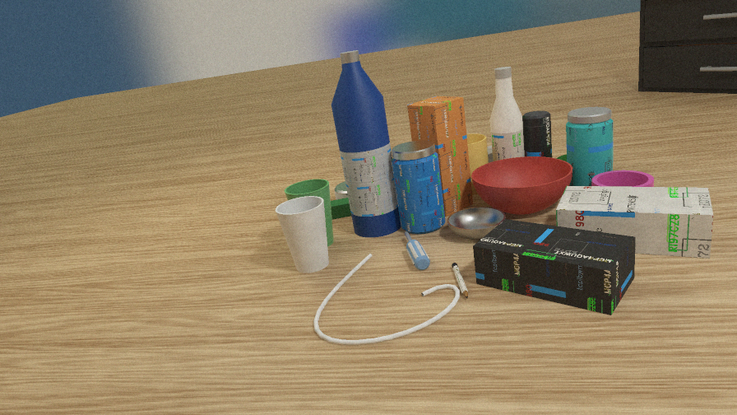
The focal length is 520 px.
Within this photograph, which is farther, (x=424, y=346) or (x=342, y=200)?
(x=342, y=200)

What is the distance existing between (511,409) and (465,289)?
212 mm

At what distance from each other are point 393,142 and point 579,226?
0.861 m

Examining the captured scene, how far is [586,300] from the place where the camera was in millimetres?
602

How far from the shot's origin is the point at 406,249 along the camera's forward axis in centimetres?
80.7

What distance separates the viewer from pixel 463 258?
0.776 m

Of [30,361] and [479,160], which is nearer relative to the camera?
[30,361]

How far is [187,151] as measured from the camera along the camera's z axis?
1.912m

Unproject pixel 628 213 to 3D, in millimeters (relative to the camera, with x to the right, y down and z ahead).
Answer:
(349, 8, 694)

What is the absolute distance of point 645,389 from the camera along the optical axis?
0.478 meters

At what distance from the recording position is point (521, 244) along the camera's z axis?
2.167ft

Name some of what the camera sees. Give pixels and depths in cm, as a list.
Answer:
- box (449, 146): 90.7 cm
- screwdriver (417, 254): 76.4 cm
- cup (305, 232): 78.2 cm
- jar (418, 187): 84.8 cm

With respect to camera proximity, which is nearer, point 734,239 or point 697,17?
point 734,239

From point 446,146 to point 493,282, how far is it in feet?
0.994

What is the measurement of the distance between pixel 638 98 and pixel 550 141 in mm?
749

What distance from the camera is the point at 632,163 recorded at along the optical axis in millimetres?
1042

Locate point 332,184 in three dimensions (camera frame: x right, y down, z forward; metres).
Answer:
(-0.086, -0.056, 1.237)

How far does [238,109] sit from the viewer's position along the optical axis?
9.054 feet
